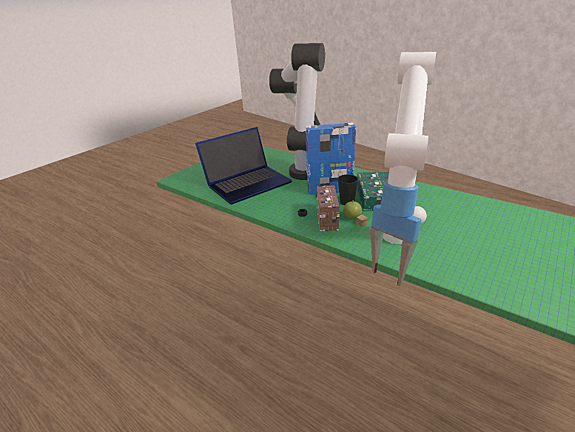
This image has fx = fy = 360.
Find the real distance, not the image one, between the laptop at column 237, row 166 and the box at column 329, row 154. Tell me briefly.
Straight line: 0.48 metres.
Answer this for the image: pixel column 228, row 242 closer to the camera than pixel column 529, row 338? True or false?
False.
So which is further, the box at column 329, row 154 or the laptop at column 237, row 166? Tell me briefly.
I'd go with the laptop.
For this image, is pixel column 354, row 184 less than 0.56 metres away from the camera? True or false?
False.
